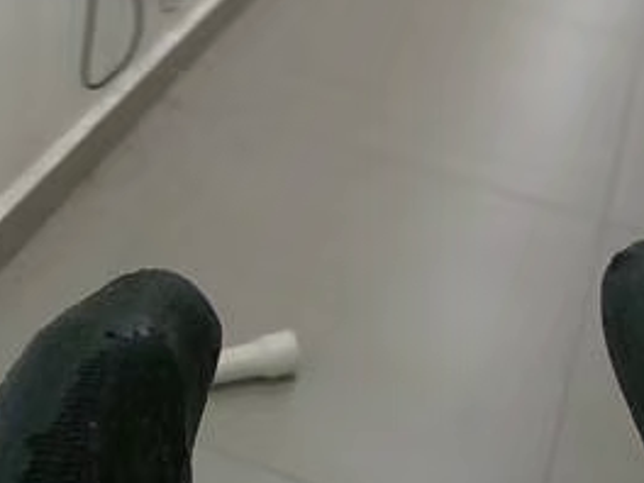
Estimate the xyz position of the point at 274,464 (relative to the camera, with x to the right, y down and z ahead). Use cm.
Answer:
(-4.7, 22.3, 100.6)

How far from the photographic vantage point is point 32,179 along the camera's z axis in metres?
1.194

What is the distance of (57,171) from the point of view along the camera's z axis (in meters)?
1.229

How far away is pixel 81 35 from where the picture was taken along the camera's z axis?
1.207 meters

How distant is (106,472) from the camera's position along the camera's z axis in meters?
0.071

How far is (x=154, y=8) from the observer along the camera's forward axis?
135.4cm

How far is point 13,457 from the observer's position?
0.069 m

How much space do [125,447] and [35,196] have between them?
1173mm

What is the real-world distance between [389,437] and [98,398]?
0.981 metres

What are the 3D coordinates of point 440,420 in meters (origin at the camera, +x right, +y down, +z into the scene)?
(0.125, 0.189, 1.051)

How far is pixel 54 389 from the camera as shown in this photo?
0.076 m

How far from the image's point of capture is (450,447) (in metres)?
1.029

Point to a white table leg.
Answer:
(247, 359)
